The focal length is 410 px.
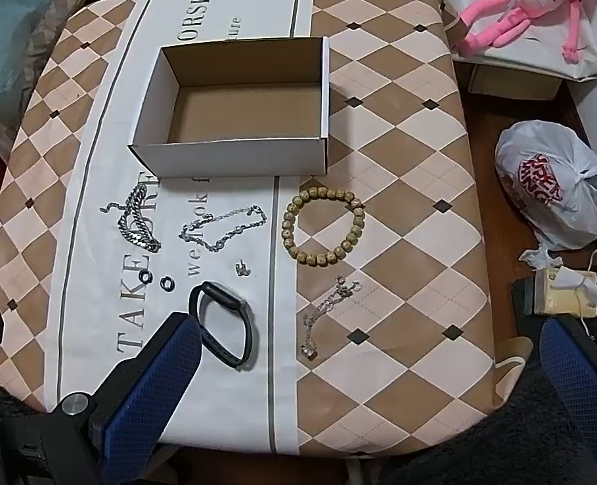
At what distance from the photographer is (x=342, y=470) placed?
0.688 metres

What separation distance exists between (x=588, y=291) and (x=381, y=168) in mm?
558

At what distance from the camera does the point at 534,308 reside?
2.332 feet

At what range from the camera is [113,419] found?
74mm

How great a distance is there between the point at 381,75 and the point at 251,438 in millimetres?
392

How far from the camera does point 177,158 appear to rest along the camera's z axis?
0.358 meters

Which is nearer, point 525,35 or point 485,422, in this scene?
point 485,422

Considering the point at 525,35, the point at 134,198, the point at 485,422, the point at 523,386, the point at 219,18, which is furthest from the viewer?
the point at 525,35

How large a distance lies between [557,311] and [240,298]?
63.0 cm

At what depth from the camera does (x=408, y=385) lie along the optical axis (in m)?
0.326

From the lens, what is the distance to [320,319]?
1.147ft

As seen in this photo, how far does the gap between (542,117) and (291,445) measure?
93.4 cm

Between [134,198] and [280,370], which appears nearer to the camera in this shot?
[280,370]

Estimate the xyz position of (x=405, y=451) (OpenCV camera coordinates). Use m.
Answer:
(0.086, 0.187, 0.317)

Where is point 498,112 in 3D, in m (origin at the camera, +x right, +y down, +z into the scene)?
(0.482, -0.315, 0.863)

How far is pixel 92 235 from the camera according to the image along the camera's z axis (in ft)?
1.277

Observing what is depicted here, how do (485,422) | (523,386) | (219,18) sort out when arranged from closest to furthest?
(485,422) → (523,386) → (219,18)

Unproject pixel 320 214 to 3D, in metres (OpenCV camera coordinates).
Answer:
(0.020, -0.026, 0.377)

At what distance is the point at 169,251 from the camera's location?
378 mm

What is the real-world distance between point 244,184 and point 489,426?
0.320 metres

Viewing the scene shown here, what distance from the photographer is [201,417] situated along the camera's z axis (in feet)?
1.092

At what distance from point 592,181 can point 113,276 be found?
810 mm

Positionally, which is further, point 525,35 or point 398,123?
point 525,35
